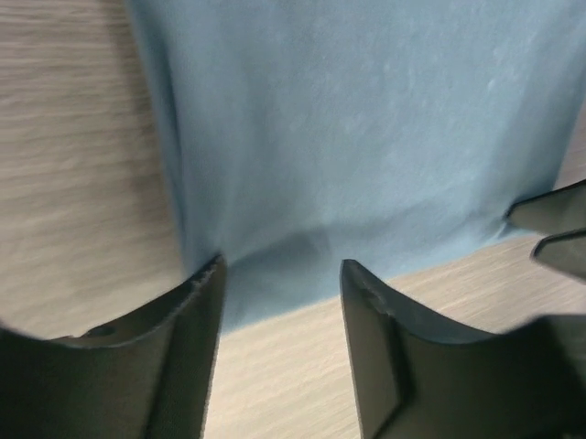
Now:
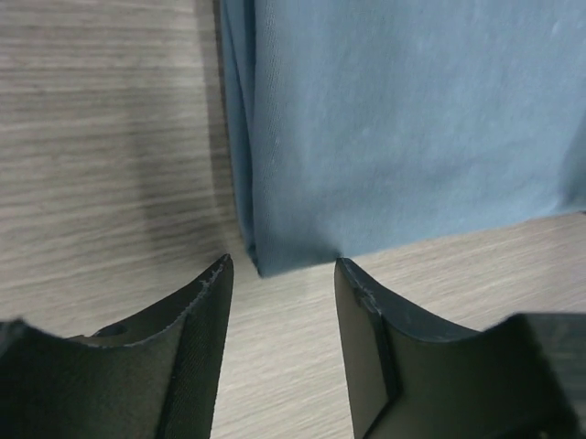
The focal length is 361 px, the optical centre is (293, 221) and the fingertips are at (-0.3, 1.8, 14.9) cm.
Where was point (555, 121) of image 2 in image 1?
[496, 163]
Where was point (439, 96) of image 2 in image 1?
[371, 164]
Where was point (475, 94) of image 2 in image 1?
[413, 153]
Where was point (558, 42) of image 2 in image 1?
[495, 96]
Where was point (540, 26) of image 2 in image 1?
[476, 86]
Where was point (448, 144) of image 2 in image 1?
[383, 201]
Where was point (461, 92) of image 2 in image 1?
[396, 156]
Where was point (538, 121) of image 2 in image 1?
[479, 166]
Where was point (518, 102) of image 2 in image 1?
[458, 154]
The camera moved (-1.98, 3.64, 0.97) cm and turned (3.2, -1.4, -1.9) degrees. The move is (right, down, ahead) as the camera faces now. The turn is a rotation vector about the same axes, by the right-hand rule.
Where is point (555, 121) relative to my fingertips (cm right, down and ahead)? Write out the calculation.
In image 1: (496, 163)
Lens distortion: small
Without the rotation = (496, 163) rotated by (-3.2, 1.4, 1.9) degrees = (508, 190)
Shift in y = 190 - 121 = 69 px
Pixels from centre = 190 - 221 = -31 px
Depth = (focal length · move down - pixels from centre · move ahead) / shift = (361 · 3.64 - (-31) · 0.97) / 69 = (1314.04 - (-30.07)) / 69 = 1344.11 / 69 = 19.5 cm
Right of the camera ≈ 14.4 cm
Down from the camera ≈ -5.5 cm
From the fingertips = (right, down, depth) - fingertips = (14.4, -5.5, 19.5) - (-0.3, 1.8, 14.9) = (14.7, -7.3, 4.6) cm
Between the fingers? no
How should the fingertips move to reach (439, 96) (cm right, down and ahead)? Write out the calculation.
In image 1: (371, 164)
Lens distortion: small
Without the rotation = (371, 164) rotated by (-3.2, 1.4, 1.9) degrees = (381, 187)
Shift in y = 187 - 96 = 91 px
Pixels from centre = 187 - 221 = -34 px
Depth = (focal length · move down - pixels from centre · move ahead) / shift = (361 · 3.64 - (-34) · 0.97) / 91 = (1314.04 - (-32.98)) / 91 = 1347.02 / 91 = 14.8 cm
Right of the camera = (x - centre x) · depth / focal length = (439 - 293) · 14.8 / 361 = 6.0 cm
Down from the camera = (y - centre y) · depth / focal length = (96 - 221) · 14.8 / 361 = -5.1 cm
From the fingertips = (right, down, depth) - fingertips = (6.0, -5.1, 14.8) - (-0.3, 1.8, 14.9) = (6.3, -6.9, -0.1) cm
Between the fingers? no
